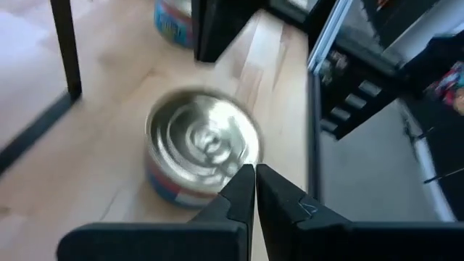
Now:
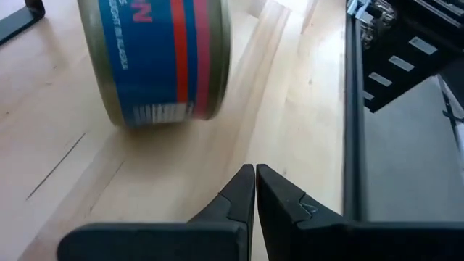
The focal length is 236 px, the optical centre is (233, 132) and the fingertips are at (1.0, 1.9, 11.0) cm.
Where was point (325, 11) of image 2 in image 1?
[290, 69]
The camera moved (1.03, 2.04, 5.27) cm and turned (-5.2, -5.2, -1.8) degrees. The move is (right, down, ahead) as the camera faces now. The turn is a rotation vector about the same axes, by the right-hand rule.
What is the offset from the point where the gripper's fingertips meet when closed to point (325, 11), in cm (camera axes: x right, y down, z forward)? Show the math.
Same point in image 1: (290, 69)
Lens distortion: small
Corrected for the turn = (290, 69) rotated by (5.2, 5.2, 1.8) degrees = (318, 46)
Parallax in y = 46 − 11 = 35 px
Pixels from centre = 46 − 132 = -86 px
Depth = (focal length × move down − pixels from centre × move ahead) ÷ parallax = (236 × 2.04 − (-86) × 5.27) ÷ 35 = (481.44 − (-453.22)) ÷ 35 = 934.66 ÷ 35 = 26.7 cm
Right of the camera = (x − centre x) × depth ÷ focal length = (325 − 233) × 26.7 ÷ 236 = 10.4 cm
Down from the camera = (y − centre y) × depth ÷ focal length = (11 − 132) × 26.7 ÷ 236 = -13.7 cm
From the fingertips = (right, down, depth) − fingertips = (10.4, -13.7, 26.7) − (1.0, 1.9, 11.0) = (9.4, -15.6, 15.7) cm
Would the fingertips close on that exact spot? no
